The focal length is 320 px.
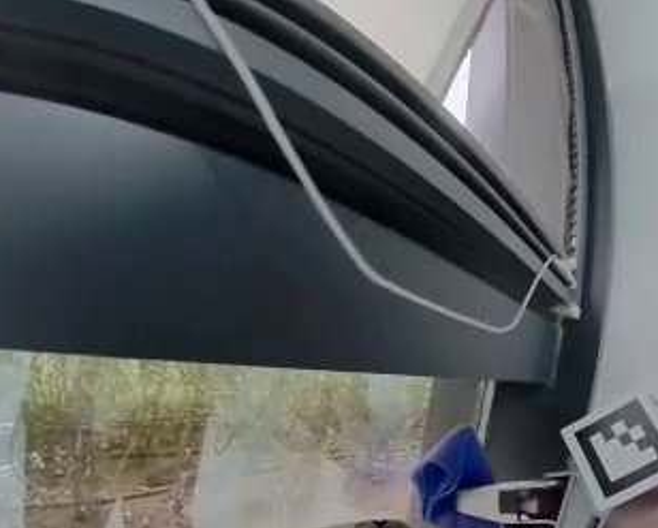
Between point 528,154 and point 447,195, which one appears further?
point 528,154

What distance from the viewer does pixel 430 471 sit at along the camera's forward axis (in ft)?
0.759

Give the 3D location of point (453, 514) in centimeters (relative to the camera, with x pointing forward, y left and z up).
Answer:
(20.9, -10.6, -21.4)

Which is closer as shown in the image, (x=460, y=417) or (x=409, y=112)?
(x=409, y=112)

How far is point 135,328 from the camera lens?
0.278 ft

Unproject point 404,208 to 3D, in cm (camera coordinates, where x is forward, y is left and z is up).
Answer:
(13.8, -3.1, 2.4)

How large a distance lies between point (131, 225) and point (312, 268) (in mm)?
60

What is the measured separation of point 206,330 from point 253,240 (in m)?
0.032

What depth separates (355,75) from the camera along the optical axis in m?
0.118

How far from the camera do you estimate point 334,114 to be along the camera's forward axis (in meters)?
0.104

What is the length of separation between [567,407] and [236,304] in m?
0.369

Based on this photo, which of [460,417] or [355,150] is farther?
[460,417]

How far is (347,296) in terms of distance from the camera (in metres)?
0.128

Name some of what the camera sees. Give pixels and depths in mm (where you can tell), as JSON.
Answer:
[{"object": "cloth", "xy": [451, 471], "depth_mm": 224}, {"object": "glass", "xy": [26, 449]}, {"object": "thin wire", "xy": [347, 244]}]

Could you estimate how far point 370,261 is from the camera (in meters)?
0.136

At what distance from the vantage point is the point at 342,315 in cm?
12.6

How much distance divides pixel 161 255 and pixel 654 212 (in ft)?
1.575

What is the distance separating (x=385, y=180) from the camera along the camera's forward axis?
0.126m
